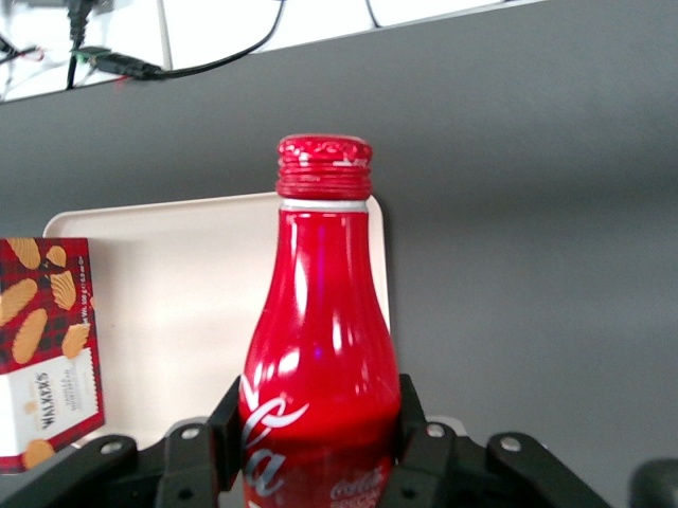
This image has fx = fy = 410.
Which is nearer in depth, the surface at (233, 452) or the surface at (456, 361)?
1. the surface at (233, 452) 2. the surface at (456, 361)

1.

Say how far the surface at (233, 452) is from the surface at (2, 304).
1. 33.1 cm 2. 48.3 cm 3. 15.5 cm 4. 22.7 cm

1.

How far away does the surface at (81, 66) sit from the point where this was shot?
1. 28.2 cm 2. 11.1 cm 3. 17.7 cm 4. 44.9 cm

4.

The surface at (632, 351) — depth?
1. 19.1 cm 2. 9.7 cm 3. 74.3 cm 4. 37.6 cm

4.

